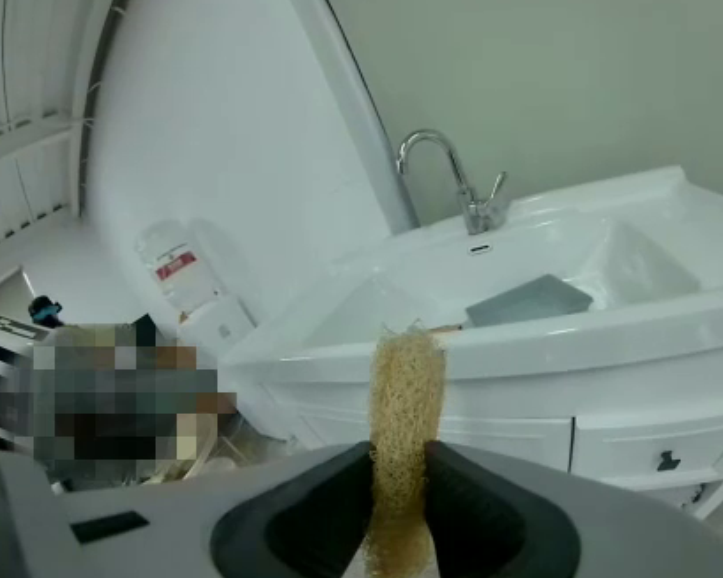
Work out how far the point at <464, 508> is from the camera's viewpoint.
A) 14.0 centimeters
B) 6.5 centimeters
B
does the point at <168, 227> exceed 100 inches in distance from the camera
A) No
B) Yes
A
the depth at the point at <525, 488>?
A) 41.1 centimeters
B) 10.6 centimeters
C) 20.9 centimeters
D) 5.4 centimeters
D
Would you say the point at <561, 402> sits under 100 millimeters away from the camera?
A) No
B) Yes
A
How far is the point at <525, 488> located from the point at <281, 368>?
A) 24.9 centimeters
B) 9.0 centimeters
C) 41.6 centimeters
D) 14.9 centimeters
C
